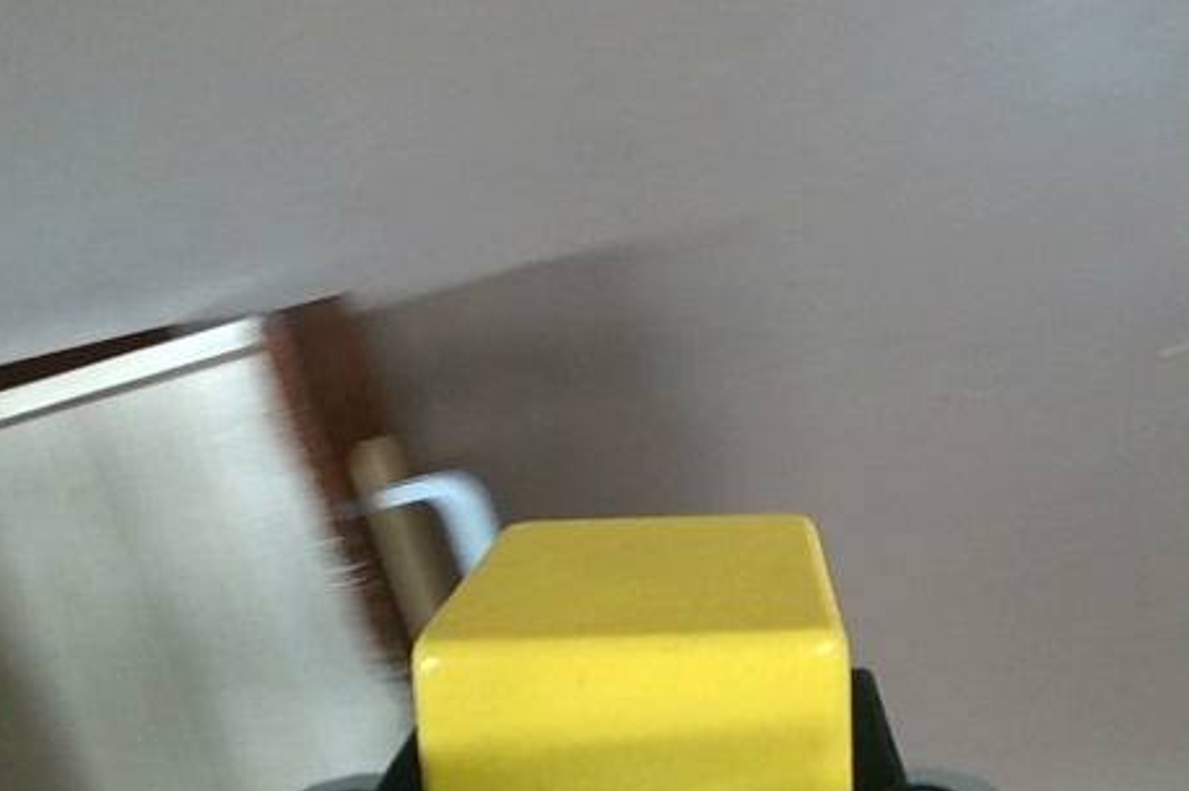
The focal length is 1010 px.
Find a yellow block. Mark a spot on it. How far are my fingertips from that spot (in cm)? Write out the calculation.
Where the fingertips would meet: pixel (659, 716), depth ≈ 16.4 cm
Yellow block: pixel (634, 683), depth ≈ 11.6 cm
Ahead = object depth - fingertip depth = 11.6 - 16.4 = -4.8 cm
Right of the fingertips ≈ 0.0 cm
Down from the fingertips ≈ -2.1 cm
Total distance = √(ahead² + right² + down²) = √((-4.8)² + 0.0² + (-2.1)²) = 5.2 cm
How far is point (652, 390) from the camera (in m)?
0.524
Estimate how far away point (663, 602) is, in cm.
12.7
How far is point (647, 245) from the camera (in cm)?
51.1
